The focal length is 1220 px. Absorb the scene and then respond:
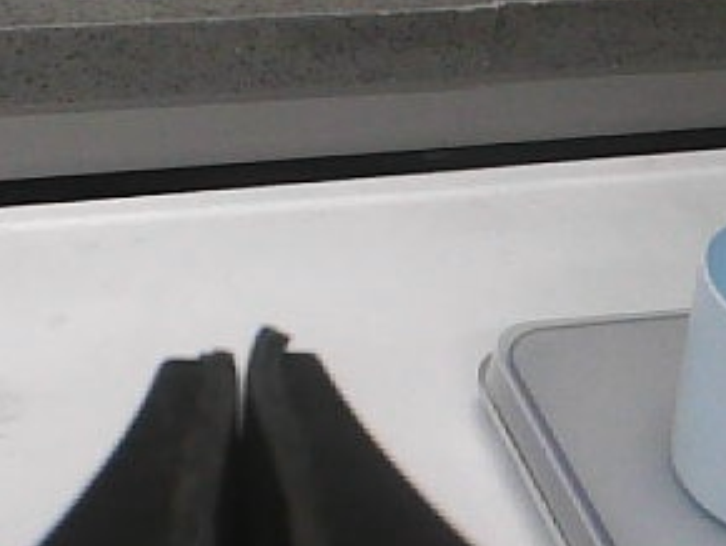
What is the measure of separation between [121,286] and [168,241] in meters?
0.039

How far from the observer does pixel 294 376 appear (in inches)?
4.57

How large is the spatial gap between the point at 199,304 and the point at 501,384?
13.8cm

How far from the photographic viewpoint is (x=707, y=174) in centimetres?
66.0

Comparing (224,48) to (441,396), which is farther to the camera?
(224,48)

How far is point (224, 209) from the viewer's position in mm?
584

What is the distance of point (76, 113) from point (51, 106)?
1.6cm

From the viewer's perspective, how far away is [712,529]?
1.373 feet

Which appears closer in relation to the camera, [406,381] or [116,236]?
[406,381]

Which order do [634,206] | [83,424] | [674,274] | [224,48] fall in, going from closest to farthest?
[83,424] → [224,48] → [674,274] → [634,206]

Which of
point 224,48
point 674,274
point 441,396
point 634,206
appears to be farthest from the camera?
point 634,206

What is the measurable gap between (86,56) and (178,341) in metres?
0.132

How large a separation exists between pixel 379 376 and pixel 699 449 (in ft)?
0.447

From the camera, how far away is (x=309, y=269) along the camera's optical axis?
0.556 metres

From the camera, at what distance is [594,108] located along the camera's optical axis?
65.0 cm

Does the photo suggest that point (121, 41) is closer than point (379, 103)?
Yes

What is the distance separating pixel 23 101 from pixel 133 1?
0.067 meters

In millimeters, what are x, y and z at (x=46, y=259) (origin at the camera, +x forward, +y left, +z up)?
(540, 141, 6)

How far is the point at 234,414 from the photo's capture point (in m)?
0.116

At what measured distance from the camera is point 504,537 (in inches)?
17.72

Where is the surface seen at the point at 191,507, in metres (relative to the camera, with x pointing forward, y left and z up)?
(0.093, 0.013, -0.017)

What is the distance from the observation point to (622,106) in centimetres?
65.5

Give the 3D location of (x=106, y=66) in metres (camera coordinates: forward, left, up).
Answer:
(0.531, 0.113, 0.091)
